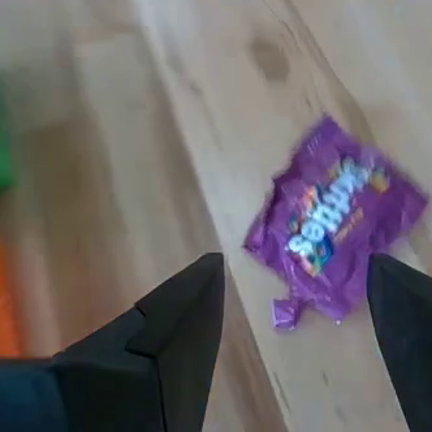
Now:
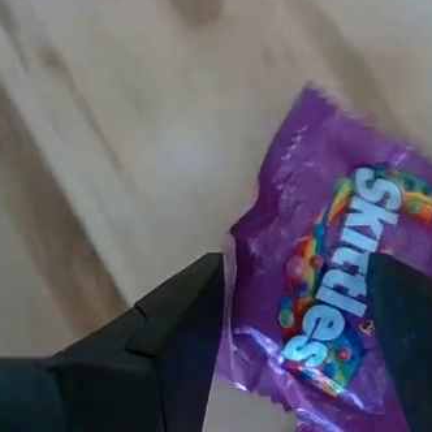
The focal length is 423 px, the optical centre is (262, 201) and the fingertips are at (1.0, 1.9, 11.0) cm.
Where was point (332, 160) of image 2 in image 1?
[333, 153]
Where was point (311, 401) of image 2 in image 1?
[300, 278]
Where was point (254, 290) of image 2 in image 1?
[279, 211]
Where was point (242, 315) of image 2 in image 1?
[271, 223]
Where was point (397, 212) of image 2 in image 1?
[363, 182]
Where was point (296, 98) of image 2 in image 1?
[318, 118]
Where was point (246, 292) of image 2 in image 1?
[275, 212]
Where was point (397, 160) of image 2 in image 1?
[370, 159]
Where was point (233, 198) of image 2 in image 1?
[278, 168]
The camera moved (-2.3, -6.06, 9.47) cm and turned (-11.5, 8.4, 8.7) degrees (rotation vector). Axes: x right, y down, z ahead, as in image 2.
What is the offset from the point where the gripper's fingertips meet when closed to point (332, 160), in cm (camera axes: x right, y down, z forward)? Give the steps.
In image 1: (333, 153)
Lens distortion: small
Without the rotation = (333, 153) rotated by (11.5, -8.4, -8.7) degrees = (257, 59)
Parallax in y = 59 − 160 = -101 px
Pixels from centre = 59 − 201 = -142 px
Depth = (focal length × move down − pixels from centre × move ahead) / parallax = (423 × (-6.06) − (-142) × 9.47) / (-101) = (-2563.38 − (-1344.74)) / (-101) = -1218.64 / (-101) = 12.1 cm
Right of the camera = (x − centre x) × depth / focal length = (332 − 262) × 12.1 / 423 = 2.0 cm
Down from the camera = (y − centre y) × depth / focal length = (160 − 201) × 12.1 / 423 = -1.2 cm
Offset = (right, down, depth) − fingertips = (2.0, -1.2, 12.1) − (1.0, 1.9, 11.0) = (1.0, -3.1, 1.1) cm
If I closed now, would that point be between the fingertips? no
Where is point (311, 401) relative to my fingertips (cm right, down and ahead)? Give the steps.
In image 1: (300, 278)
Lens distortion: small
Without the rotation = (300, 278) rotated by (11.5, -8.4, -8.7) degrees = (242, 191)
Parallax in y = 191 − 401 = -210 px
Pixels from centre = 191 − 201 = -10 px
Depth = (focal length × move down − pixels from centre × move ahead) / parallax = (423 × (-6.06) − (-10) × 9.47) / (-210) = (-2563.38 − (-94.7)) / (-210) = -2468.68 / (-210) = 11.8 cm
Right of the camera = (x − centre x) × depth / focal length = (311 − 262) × 11.8 / 423 = 1.4 cm
Down from the camera = (y − centre y) × depth / focal length = (401 − 201) × 11.8 / 423 = 5.6 cm
Offset = (right, down, depth) − fingertips = (1.4, 5.6, 11.8) − (1.0, 1.9, 11.0) = (0.4, 3.7, 0.8) cm
If I closed now, would that point be between the fingertips? no
